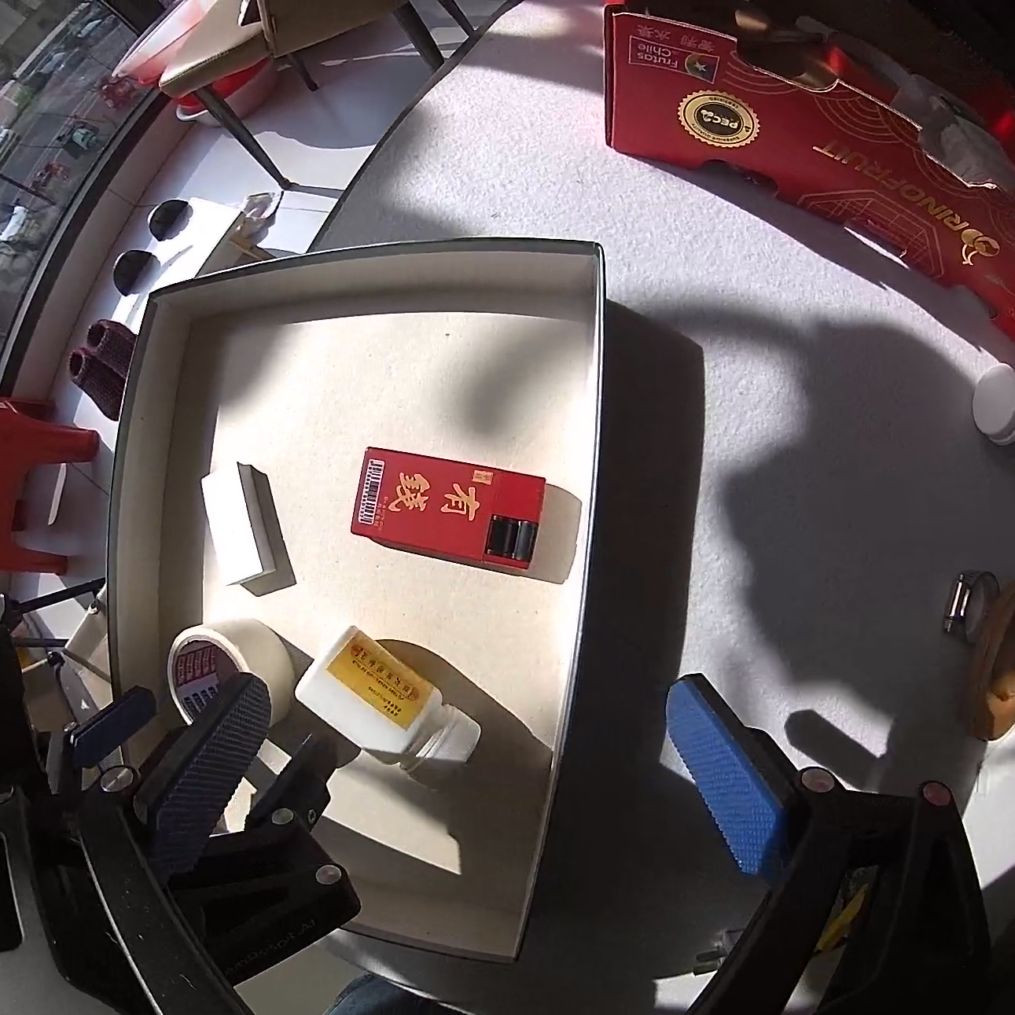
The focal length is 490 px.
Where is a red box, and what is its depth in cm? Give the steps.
Pixel: (417, 501)
Edges: (358, 492), (538, 524)
Apparent size = sqrt((538 - 358)^2 + (524 - 492)^2) = 183 px
True size: about 6.6 cm
Distance = focal length * true size / apparent size = 490 * 6.6 / 183 = 17.7 cm
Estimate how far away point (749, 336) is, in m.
0.163
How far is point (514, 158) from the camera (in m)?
0.177
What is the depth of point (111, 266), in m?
0.956
